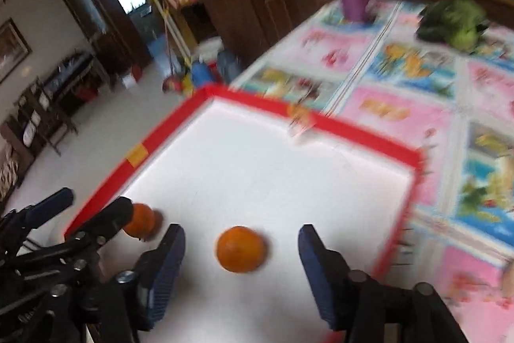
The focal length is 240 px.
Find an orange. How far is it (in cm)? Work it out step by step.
Position in the image: (240, 248)
Endpoints: (215, 249), (266, 249)
Size in pixels = 266 - 215 = 51 px
True size ~ 3.4 cm
Distance = focal length * true size / size in pixels = 240 * 3.4 / 51 = 16.0 cm
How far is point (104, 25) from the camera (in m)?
2.947
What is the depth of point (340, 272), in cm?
7.7
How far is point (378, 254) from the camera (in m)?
0.142
